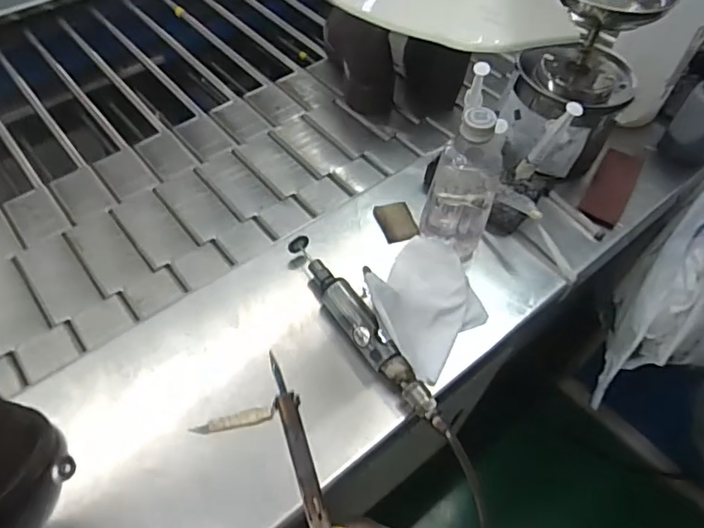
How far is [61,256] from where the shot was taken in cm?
66.2

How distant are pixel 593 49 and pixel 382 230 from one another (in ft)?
1.15

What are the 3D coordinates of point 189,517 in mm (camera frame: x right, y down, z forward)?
(-138, 215, 454)

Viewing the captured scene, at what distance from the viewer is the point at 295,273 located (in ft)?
2.01

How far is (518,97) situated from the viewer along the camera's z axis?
0.71 metres

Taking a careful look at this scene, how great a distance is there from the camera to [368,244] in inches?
25.26

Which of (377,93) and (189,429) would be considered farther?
(377,93)

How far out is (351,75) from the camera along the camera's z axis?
866mm

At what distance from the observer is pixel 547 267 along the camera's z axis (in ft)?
2.12

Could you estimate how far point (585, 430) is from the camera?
138.0 cm

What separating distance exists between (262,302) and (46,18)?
0.83 metres

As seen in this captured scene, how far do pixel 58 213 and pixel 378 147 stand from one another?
45.7cm

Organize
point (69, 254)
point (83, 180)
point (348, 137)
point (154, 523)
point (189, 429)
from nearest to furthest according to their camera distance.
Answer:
point (154, 523), point (189, 429), point (69, 254), point (83, 180), point (348, 137)

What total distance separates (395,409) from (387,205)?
0.26 metres

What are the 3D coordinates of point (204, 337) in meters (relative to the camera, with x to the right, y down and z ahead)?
(-0.154, 0.077, 0.561)

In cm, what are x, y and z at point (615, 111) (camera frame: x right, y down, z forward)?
(31.5, -18.3, 67.7)

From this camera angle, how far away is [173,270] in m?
0.66

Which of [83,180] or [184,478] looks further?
[83,180]

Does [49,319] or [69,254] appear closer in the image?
[49,319]

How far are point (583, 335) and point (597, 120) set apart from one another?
2.593 ft

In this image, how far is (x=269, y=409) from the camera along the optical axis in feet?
1.67

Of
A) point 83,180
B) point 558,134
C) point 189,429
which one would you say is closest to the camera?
point 189,429

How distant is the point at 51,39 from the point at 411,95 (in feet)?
2.33
